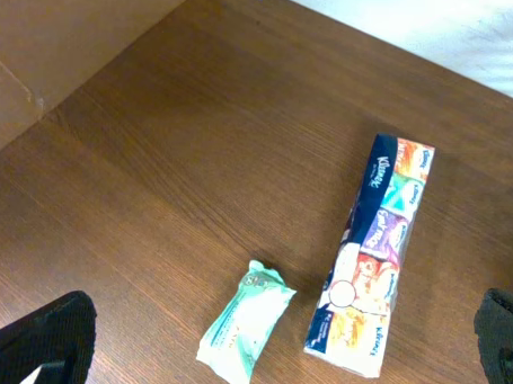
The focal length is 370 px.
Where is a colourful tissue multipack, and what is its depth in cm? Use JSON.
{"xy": [352, 315], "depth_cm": 35.6}
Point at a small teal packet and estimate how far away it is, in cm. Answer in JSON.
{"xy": [235, 338], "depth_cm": 36.2}
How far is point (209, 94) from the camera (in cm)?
56.6
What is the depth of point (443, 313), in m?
0.411
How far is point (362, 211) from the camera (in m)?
0.411
